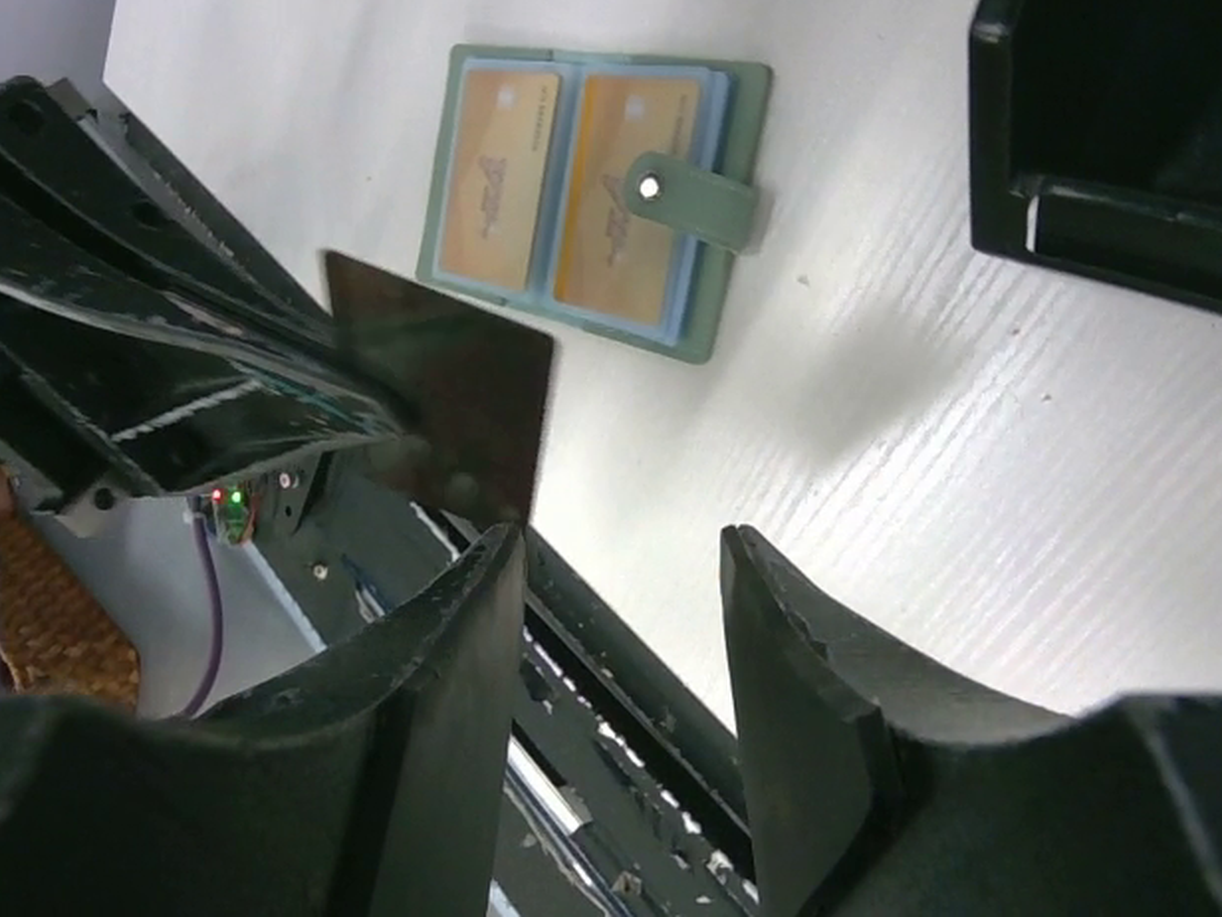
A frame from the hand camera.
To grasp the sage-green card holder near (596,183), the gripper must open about 0.101 m.
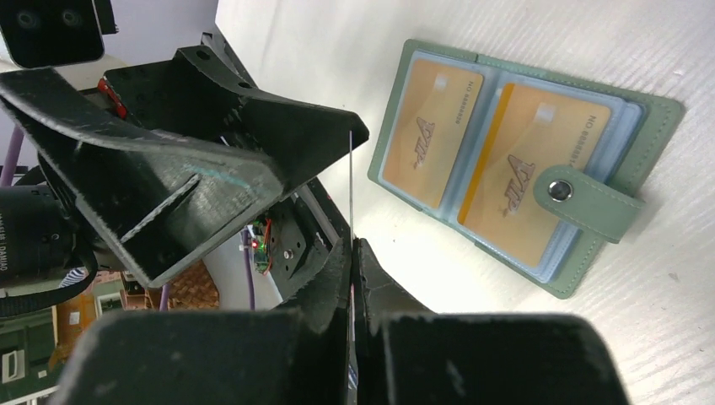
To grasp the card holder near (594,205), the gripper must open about 0.103 m.
